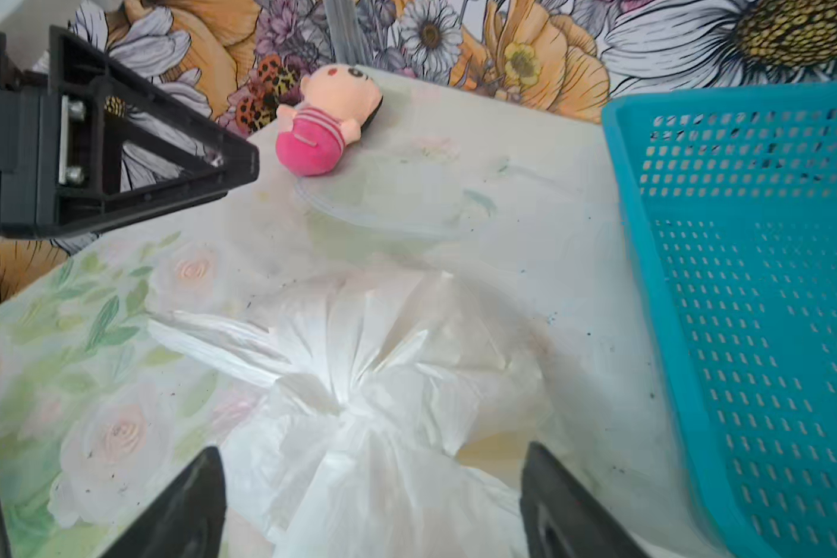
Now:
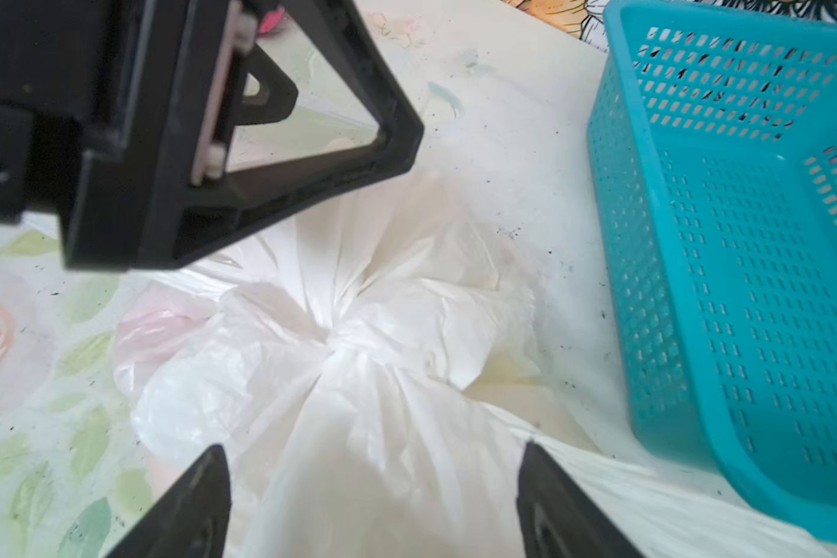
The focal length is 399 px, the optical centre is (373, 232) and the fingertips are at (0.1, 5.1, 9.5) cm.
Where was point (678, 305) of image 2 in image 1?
[672, 375]
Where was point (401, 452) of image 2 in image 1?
[387, 501]
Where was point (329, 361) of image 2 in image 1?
[340, 429]
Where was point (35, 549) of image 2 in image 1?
out of view
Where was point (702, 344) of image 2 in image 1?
[698, 413]
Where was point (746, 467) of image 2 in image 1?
[757, 548]
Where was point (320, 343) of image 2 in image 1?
[334, 415]
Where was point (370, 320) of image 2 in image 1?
[370, 396]
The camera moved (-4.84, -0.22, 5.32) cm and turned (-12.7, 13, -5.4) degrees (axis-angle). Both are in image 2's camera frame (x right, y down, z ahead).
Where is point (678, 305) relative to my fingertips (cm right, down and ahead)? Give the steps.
Match in image 1: (672, 375)
Lens distortion: small
Without the rotation = (672, 375) rotated by (12.7, -13, 5.4) degrees = (530, 289)
Parallax in x = 530 - 678 = -148 px
Pixels from centre = 530 - 373 = 157 px
Depth = (focal length * move right - pixels from centre * move ahead) / parallax = (399 * (-4.84) - 157 * 5.32) / (-148) = (-1931.16 - 835.24) / (-148) = -2766.4 / (-148) = 18.7 cm
Right of the camera ~ 14.3 cm
Down from the camera ~ 3.1 cm
From the fingertips = (right, down, depth) - fingertips = (14.3, 3.1, 18.7) - (0.1, 5.1, 9.5) = (14.2, -2.0, 9.2) cm
Between the fingers? no
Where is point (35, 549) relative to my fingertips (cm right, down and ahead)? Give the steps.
Match in image 1: out of view, so can't triangulate
Depth by eye ~ 21.0 cm
Right of the camera ~ -17.8 cm
Down from the camera ~ 15.6 cm
From the fingertips = (right, down, depth) - fingertips = (-17.8, 15.6, 21.0) - (0.1, 5.1, 9.5) = (-17.9, 10.5, 11.5) cm
Between the fingers? no
